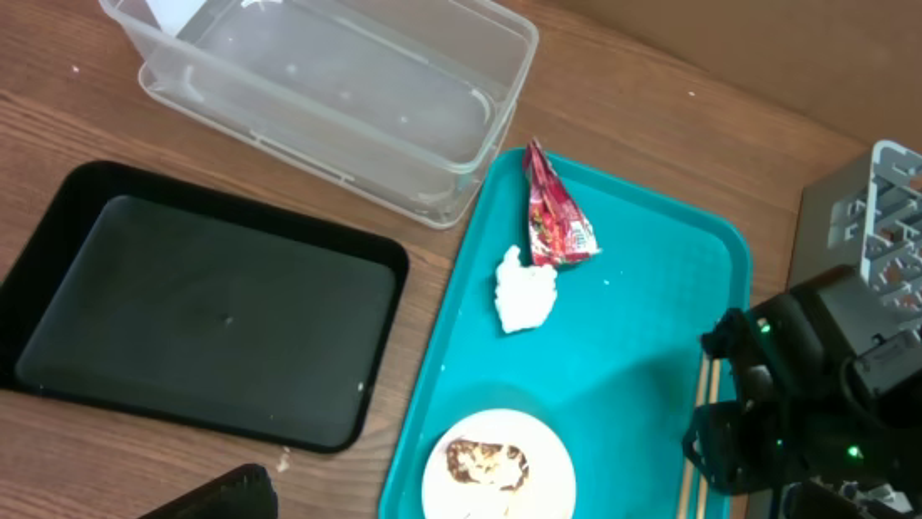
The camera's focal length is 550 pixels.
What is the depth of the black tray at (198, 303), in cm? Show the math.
Actual size ≈ 18.8 cm
Edges: (167, 418), (226, 195)
Apparent size = √((226 - 167)² + (418 - 195)²) = 231 px
Depth = focal length · actual size / apparent size = 550 · 18.8 / 231 = 44.8 cm
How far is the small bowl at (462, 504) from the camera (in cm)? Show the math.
Actual size ≈ 12.6 cm
Edges: (422, 491), (574, 491)
Apparent size = 574 - 422 = 152 px
Depth = focal length · actual size / apparent size = 550 · 12.6 / 152 = 45.6 cm
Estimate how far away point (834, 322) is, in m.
0.307
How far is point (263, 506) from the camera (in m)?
0.092
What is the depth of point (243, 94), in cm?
45.2
